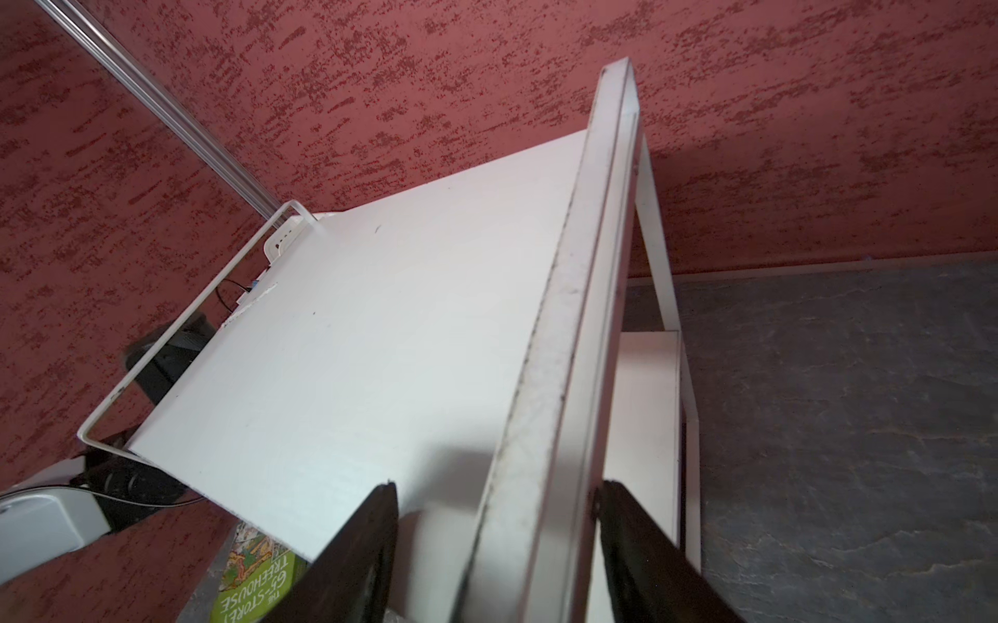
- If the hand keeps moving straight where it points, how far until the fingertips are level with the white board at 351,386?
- About 5cm along the axis.
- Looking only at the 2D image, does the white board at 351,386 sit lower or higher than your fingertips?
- In the 2D image, the white board at 351,386 appears higher than the fingertips.
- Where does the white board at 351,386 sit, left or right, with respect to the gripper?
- Hmm, left.
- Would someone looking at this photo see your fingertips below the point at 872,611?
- No.
